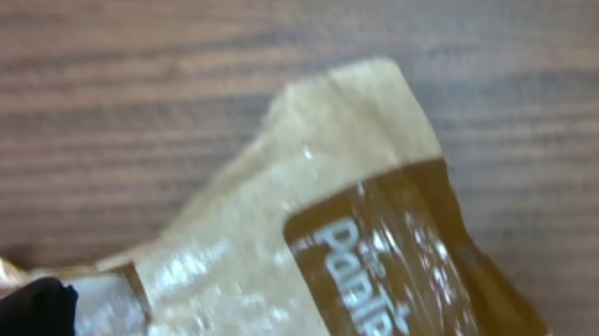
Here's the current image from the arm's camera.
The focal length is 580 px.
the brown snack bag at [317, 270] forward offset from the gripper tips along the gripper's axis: 6.8 centimetres
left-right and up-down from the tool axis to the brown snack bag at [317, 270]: Left by 2.0 centimetres and down by 5.1 centimetres
